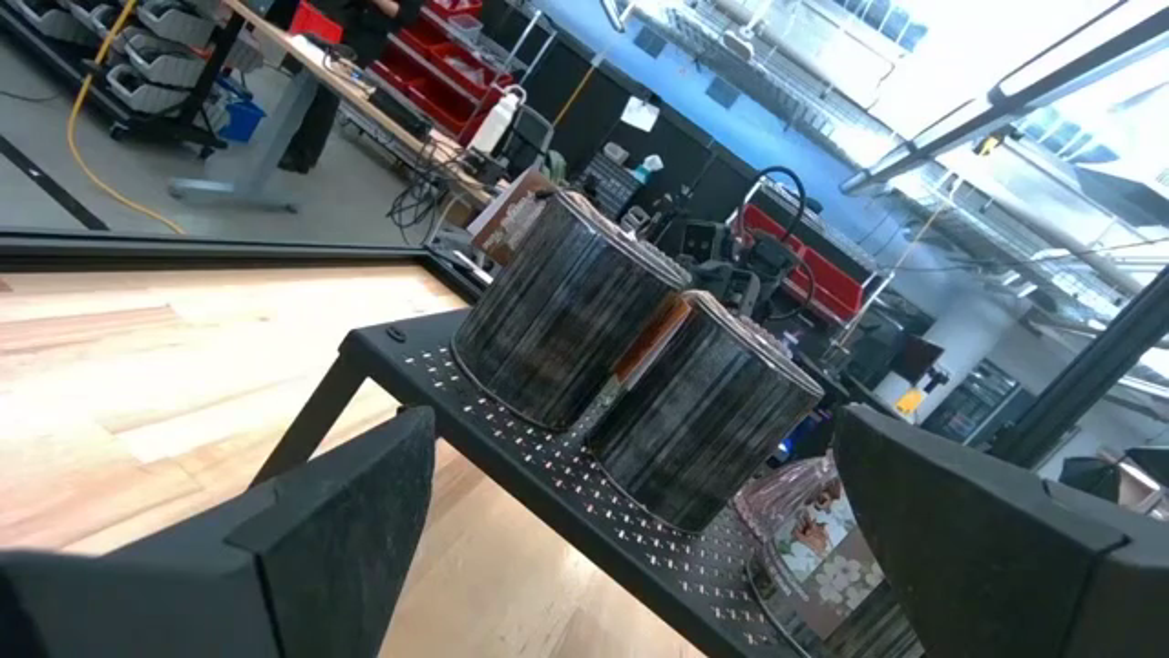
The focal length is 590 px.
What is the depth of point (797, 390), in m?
0.257
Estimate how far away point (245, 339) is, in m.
0.426
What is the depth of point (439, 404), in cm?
23.7
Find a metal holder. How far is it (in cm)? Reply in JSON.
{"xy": [587, 286], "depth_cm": 25.6}
